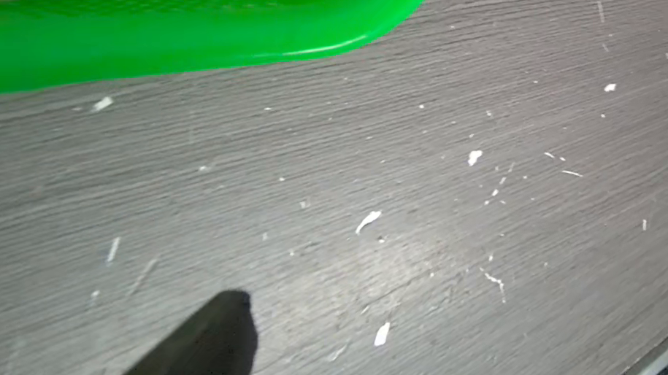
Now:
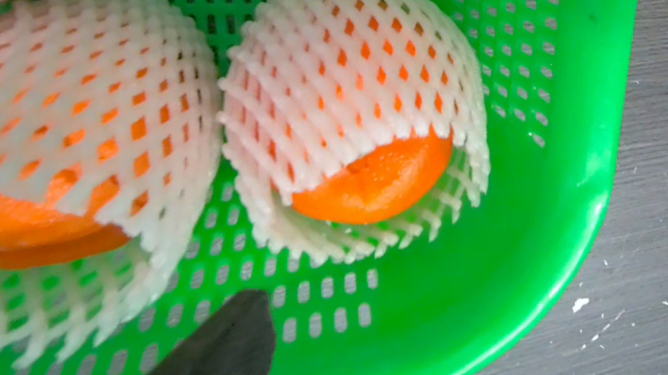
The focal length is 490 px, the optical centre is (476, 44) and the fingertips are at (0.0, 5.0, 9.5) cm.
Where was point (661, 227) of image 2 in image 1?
[527, 78]
